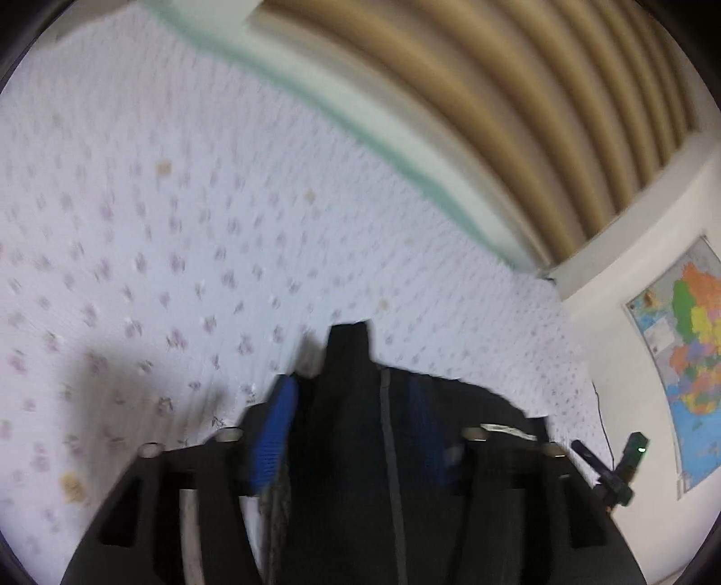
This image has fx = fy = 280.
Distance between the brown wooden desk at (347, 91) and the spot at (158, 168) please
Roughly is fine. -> I can't find the brown wooden desk in this picture.
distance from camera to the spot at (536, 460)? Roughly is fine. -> 0.06 m, roughly.
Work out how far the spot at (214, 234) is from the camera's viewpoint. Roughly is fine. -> 0.24 m or so.
